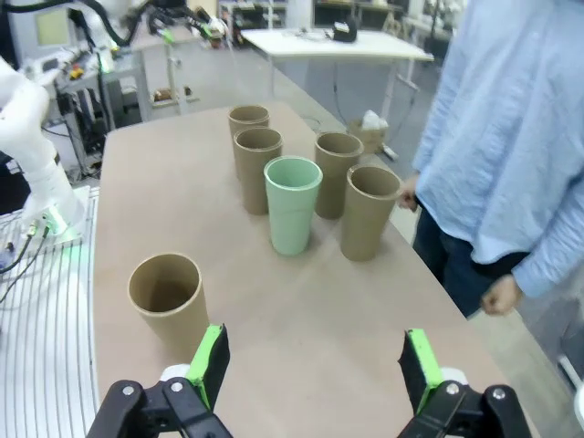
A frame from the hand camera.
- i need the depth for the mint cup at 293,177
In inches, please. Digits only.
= 21.6
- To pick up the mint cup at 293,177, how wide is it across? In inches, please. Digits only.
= 2.9
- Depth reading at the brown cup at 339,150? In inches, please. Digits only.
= 23.9
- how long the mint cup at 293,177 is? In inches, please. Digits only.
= 6.9
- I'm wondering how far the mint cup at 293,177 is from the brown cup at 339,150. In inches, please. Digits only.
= 4.9
